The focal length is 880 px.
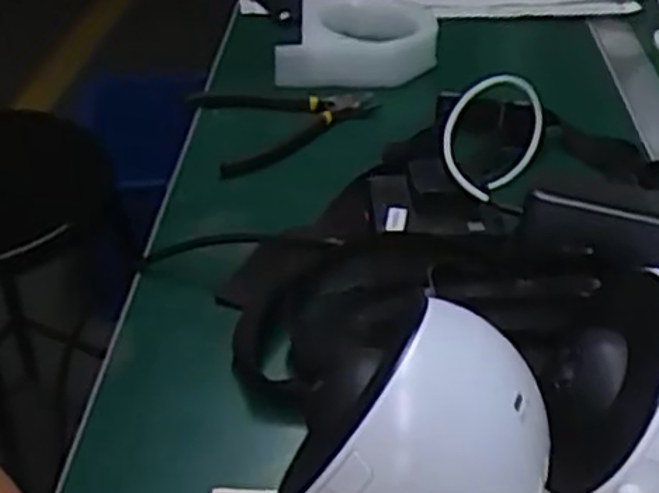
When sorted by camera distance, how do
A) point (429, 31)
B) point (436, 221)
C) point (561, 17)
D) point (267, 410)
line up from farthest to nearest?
point (561, 17) → point (429, 31) → point (436, 221) → point (267, 410)

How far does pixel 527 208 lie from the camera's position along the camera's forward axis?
1.647ft

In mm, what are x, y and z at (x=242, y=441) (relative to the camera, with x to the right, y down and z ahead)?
(-42, 95, 431)

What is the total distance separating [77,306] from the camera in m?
0.525

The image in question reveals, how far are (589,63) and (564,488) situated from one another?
1.932 ft

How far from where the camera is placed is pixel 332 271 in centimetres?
51.2

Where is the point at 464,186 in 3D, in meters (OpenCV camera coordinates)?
(0.081, -0.036, 0.528)

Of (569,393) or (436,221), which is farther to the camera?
(436,221)

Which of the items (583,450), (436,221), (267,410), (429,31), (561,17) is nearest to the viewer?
(583,450)

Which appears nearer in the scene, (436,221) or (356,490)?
(356,490)

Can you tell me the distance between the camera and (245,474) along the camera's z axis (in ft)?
1.354

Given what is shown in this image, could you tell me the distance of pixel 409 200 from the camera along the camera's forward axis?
0.527 m

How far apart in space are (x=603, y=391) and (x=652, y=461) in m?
0.040

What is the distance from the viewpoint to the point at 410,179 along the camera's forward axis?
0.545 m

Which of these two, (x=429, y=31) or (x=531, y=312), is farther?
(x=429, y=31)

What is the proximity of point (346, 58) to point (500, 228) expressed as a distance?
27.7cm

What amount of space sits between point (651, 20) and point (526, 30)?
0.120 metres

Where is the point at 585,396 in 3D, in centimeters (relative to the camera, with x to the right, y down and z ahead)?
(10.1, 5.9, 34.5)

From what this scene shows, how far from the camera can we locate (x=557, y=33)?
33.83 inches

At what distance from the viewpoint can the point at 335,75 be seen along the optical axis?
2.421ft

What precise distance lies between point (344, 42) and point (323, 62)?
0.079ft

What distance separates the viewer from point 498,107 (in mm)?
662

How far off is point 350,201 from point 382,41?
0.227 m
